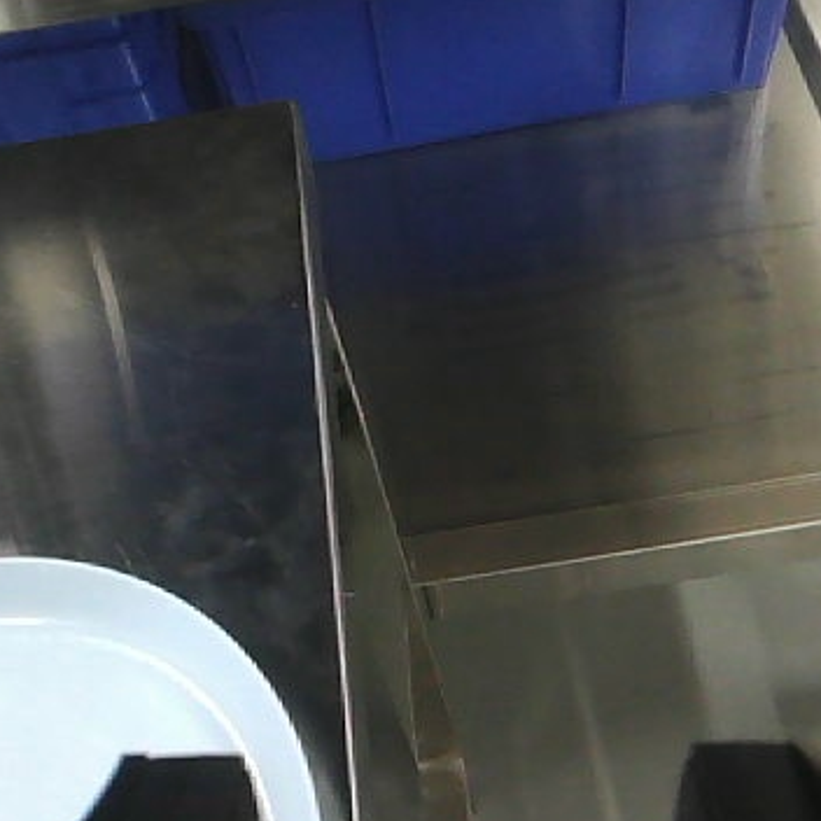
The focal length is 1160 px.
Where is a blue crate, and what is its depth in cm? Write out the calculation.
Pixel: (383, 68)
Edges: (218, 75), (766, 75)
Span in the image = 766 − 218 = 548 px
True span ≈ 44.9 cm
Distance from the camera = focal length × true span / span in the image = 1160 × 44.9 / 548 = 95.0 cm
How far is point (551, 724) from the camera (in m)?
1.105
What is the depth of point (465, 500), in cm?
80.8
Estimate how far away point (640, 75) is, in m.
0.958
